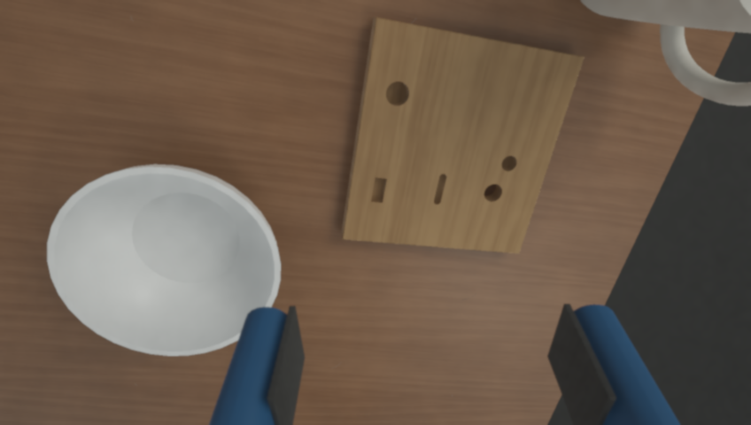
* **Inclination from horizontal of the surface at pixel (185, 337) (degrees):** 72
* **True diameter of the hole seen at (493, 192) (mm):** 11
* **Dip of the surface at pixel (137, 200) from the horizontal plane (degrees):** 36
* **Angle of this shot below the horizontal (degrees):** 65
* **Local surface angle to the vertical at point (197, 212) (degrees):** 90
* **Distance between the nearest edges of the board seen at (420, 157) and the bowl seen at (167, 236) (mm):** 41
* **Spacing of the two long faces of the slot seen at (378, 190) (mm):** 7
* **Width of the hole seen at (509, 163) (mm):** 9
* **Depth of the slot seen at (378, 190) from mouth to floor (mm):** 4
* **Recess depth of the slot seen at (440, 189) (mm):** 4
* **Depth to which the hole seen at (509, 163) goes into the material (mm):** 6
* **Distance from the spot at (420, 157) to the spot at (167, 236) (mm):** 149
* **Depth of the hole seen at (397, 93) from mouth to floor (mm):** 7
